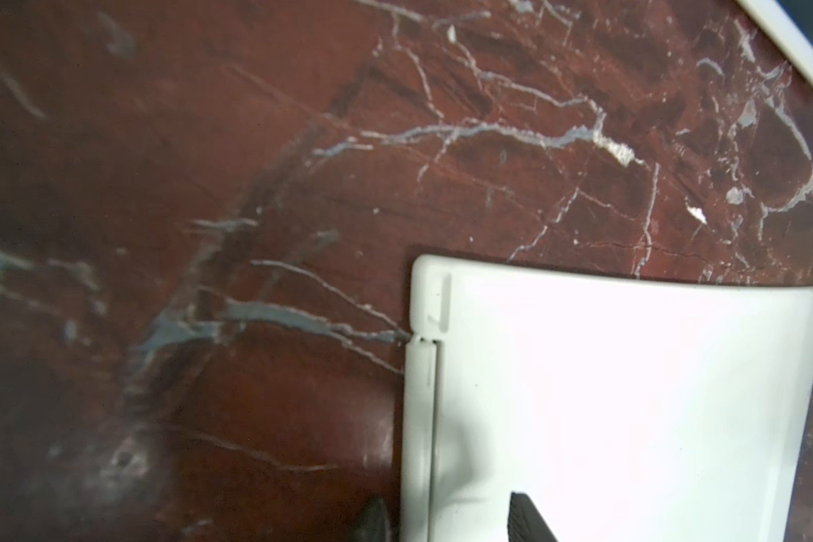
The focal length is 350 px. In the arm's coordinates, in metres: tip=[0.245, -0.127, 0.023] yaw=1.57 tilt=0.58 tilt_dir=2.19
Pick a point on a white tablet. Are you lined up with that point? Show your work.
White tablet: pixel (809, 27)
Spot straight below the gripper: (433, 491)
Error right in the image ≈ 0.178 m
Error up in the image ≈ 0.155 m
Image right, in the arm's axes = (cos(yaw), sin(yaw)) = (cos(1.57), sin(1.57)) = (0.001, 1.000)
Image up, in the arm's axes = (-sin(yaw), cos(yaw)) = (-1.000, 0.001)
Move = error right × image right + error up × image up = 0.178 × (0.001, 1.000) + 0.155 × (-1.000, 0.001) = (-0.155, 0.178) m
New position = tip + move = (0.245, -0.127) + (-0.155, 0.178) = (0.090, 0.051) m
Distance to move = √((-0.155)² + 0.178²) = 0.236 m
Lined up (within 0.02 m)? 0.236 ≥ 0.02, so no
